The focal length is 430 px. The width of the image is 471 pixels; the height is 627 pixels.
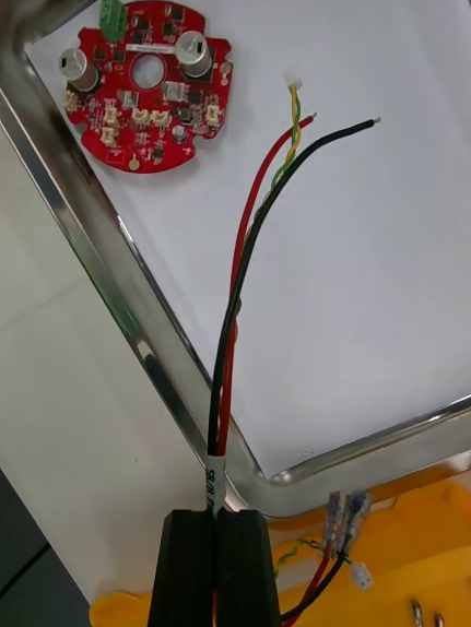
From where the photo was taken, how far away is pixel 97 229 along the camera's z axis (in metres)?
0.24

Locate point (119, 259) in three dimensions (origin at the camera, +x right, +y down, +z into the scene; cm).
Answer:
(-6.6, -3.1, 24.4)

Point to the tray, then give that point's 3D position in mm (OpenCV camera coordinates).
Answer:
(112, 292), at (-68, -12, 236)

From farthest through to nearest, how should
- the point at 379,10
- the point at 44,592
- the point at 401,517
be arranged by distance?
the point at 44,592, the point at 401,517, the point at 379,10

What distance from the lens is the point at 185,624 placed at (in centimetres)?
7.3

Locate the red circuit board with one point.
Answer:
(148,84)

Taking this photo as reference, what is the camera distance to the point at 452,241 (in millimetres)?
240

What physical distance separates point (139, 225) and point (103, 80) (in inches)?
3.16

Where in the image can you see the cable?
[233,300]

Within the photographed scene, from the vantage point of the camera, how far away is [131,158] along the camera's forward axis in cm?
23.2

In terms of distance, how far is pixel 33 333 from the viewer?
0.28 meters

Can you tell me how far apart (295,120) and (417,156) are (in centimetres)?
6.8

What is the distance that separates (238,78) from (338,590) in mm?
279

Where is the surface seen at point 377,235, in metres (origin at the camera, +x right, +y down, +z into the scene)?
(0.079, -0.043, 0.243)

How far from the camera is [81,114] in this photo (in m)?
0.23

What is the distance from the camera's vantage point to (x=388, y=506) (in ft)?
0.92

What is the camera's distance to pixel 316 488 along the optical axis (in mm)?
267

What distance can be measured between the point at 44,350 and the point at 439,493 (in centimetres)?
26.9

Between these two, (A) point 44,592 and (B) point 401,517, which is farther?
(A) point 44,592

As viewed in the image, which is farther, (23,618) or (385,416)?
(23,618)
